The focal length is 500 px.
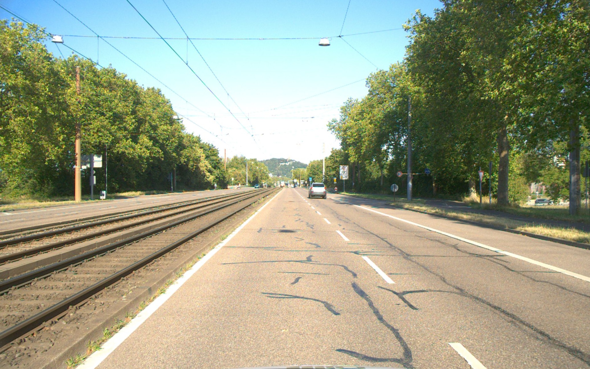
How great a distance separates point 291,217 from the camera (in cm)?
2260

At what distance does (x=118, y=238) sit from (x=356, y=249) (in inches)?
277

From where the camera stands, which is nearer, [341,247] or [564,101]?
[341,247]

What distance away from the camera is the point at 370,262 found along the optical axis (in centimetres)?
991

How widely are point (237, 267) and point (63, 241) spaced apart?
6448mm

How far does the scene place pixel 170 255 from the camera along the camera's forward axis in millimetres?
11109

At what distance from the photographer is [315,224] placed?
61.5 ft

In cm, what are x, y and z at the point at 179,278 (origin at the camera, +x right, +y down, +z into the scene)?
(-191, 148, 792)

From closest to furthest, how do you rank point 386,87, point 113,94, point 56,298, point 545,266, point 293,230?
point 56,298, point 545,266, point 293,230, point 113,94, point 386,87

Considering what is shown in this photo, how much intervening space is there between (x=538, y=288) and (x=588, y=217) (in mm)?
15546

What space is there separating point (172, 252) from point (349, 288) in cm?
568

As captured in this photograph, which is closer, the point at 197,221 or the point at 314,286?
the point at 314,286

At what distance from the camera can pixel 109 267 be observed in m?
9.93

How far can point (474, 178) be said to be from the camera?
49631 mm

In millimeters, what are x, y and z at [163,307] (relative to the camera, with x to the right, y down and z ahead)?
(-1666, 1472, 6072)

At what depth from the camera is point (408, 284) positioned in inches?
302

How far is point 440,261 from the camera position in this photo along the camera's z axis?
33.4ft

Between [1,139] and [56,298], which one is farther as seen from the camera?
[1,139]

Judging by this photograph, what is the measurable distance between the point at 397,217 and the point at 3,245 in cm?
1644

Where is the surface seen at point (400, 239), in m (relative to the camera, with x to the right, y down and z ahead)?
(2.88, 1.57, 14.18)

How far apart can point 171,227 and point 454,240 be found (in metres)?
10.1

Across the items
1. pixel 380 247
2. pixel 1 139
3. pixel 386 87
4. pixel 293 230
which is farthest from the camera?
pixel 386 87

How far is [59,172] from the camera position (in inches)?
2499
